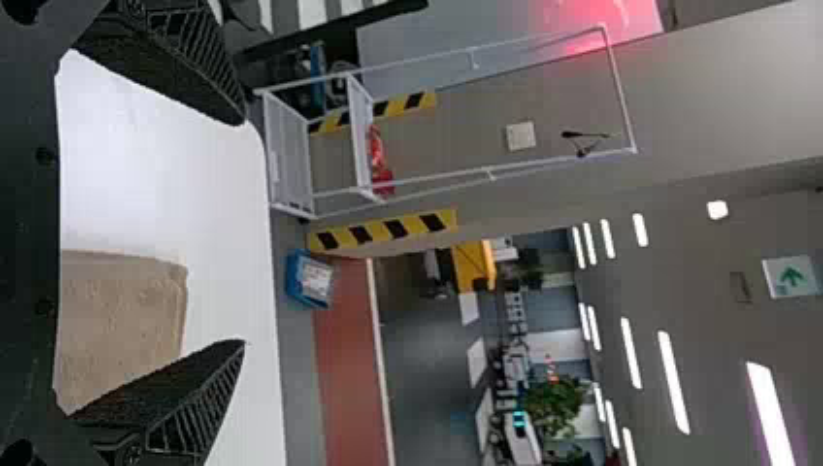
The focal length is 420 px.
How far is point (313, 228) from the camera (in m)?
2.20
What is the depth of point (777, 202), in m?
2.68
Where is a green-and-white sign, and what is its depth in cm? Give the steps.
Position in the image: (790, 270)
Edges: (789, 256), (793, 295)
Apparent size = sqrt((793 - 789)^2 + (295 - 256)^2) = 39 px
Physical size ≈ 21.9 cm
Depth = focal length * physical size / apparent size = 420 * 21.9 / 39 = 235.8 cm
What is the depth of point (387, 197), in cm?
206.2
